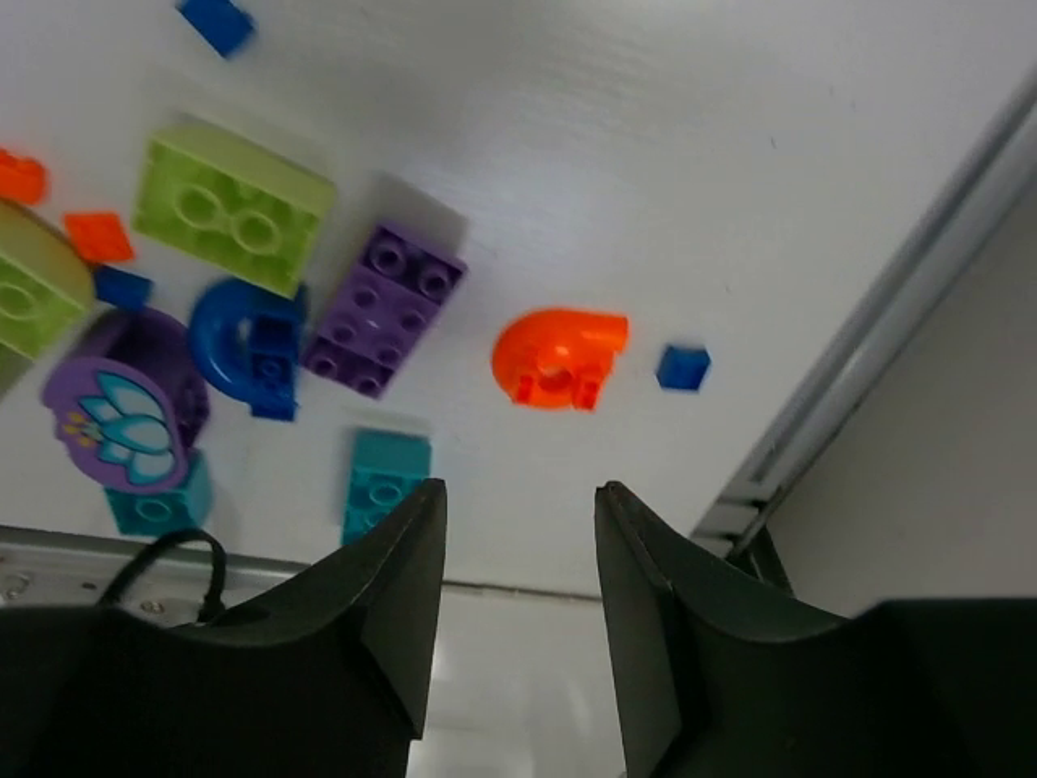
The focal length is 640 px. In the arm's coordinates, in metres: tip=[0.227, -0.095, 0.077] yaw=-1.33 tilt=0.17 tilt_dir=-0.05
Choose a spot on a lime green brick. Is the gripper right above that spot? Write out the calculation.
Lime green brick: at (221, 198)
Going straight down, the gripper lands at: (505, 280)
Gap right in the image ~ -0.079 m
Gap up in the image ~ 0.041 m
Image right, in the arm's axes = (cos(yaw), sin(yaw)) = (cos(-1.33), sin(-1.33)) = (0.238, -0.971)
Image up, in the arm's axes = (-sin(yaw), cos(yaw)) = (0.971, 0.238)
Move = gap right * image right + gap up * image up = -0.079 * (0.238, -0.971) + 0.041 * (0.971, 0.238) = (0.021, 0.086) m
Target = tip + move = (0.227, -0.095) + (0.021, 0.086) = (0.248, -0.009) m
Length of the move = sqrt(0.021**2 + 0.086**2) = 0.089 m
Lined up (within 0.02 m)? 0.089 >= 0.02, so no
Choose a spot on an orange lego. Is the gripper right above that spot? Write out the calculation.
Orange lego: at (556, 352)
Going straight down, the gripper lands at: (505, 280)
Gap right in the image ~ 0.018 m
Gap up in the image ~ -0.025 m
Image right, in the arm's axes = (cos(yaw), sin(yaw)) = (cos(-1.33), sin(-1.33)) = (0.238, -0.971)
Image up, in the arm's axes = (-sin(yaw), cos(yaw)) = (0.971, 0.238)
Move = gap right * image right + gap up * image up = 0.018 * (0.238, -0.971) + (-0.025) * (0.971, 0.238) = (-0.020, -0.023) m
Target = tip + move = (0.227, -0.095) + (-0.020, -0.023) = (0.207, -0.118) m
Length of the move = sqrt((-0.020)**2 + (-0.023)**2) = 0.030 m
Lined up (within 0.02 m)? 0.030 >= 0.02, so no
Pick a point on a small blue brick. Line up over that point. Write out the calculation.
Small blue brick: at (682, 371)
Going straight down, the gripper lands at: (505, 280)
Gap right in the image ~ 0.067 m
Gap up in the image ~ -0.037 m
Image right, in the arm's axes = (cos(yaw), sin(yaw)) = (cos(-1.33), sin(-1.33)) = (0.238, -0.971)
Image up, in the arm's axes = (-sin(yaw), cos(yaw)) = (0.971, 0.238)
Move = gap right * image right + gap up * image up = 0.067 * (0.238, -0.971) + (-0.037) * (0.971, 0.238) = (-0.020, -0.074) m
Target = tip + move = (0.227, -0.095) + (-0.020, -0.074) = (0.207, -0.169) m
Length of the move = sqrt((-0.020)**2 + (-0.074)**2) = 0.077 m
Lined up before moving (within 0.02 m)? 0.077 >= 0.02, so no
